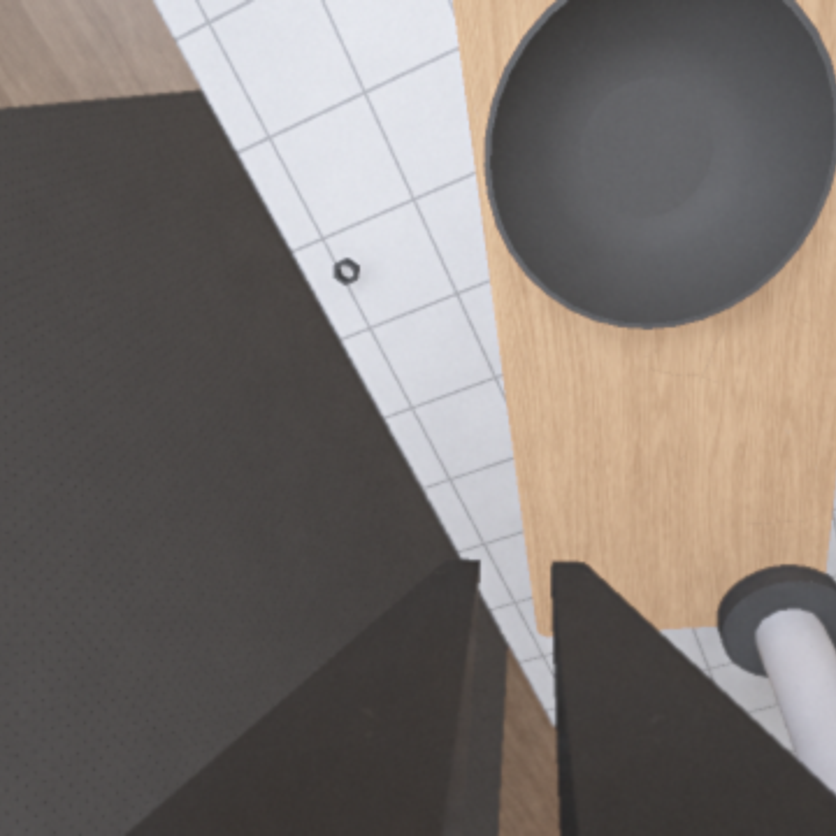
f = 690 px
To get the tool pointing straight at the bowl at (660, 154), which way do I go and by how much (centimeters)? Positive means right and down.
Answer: [7.1, -5.4]
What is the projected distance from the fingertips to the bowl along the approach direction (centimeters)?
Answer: 27.5
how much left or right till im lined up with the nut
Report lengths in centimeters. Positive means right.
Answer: -9.7
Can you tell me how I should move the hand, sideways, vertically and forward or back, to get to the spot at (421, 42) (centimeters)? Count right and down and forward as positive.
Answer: [-4.9, -10.4, 28.0]
